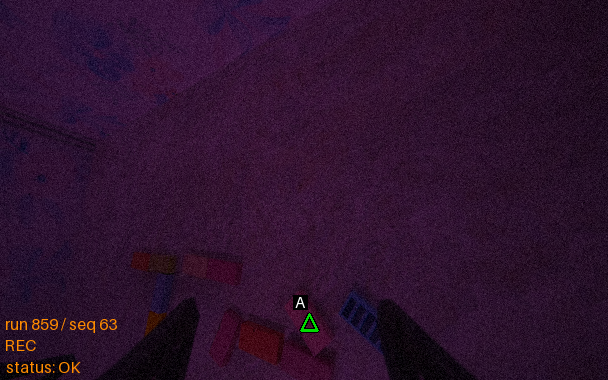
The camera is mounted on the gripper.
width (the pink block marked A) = 3.3 cm.
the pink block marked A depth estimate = 25.4 cm.
